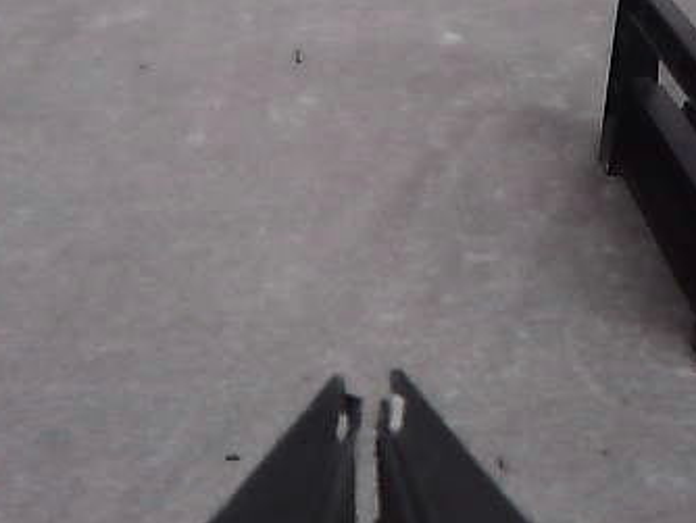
Depth-wise, pixel (201, 134) or pixel (288, 313): which comes first?
pixel (288, 313)
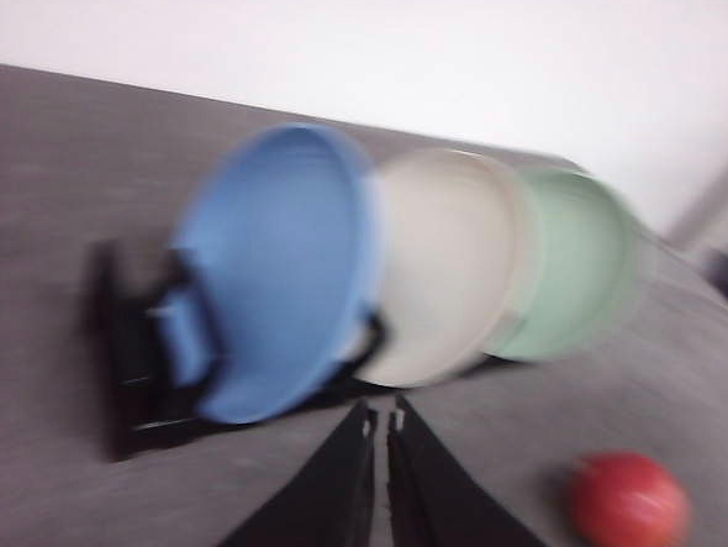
Depth-wise, pixel (613, 99) or pixel (141, 175): which comes first?
pixel (141, 175)
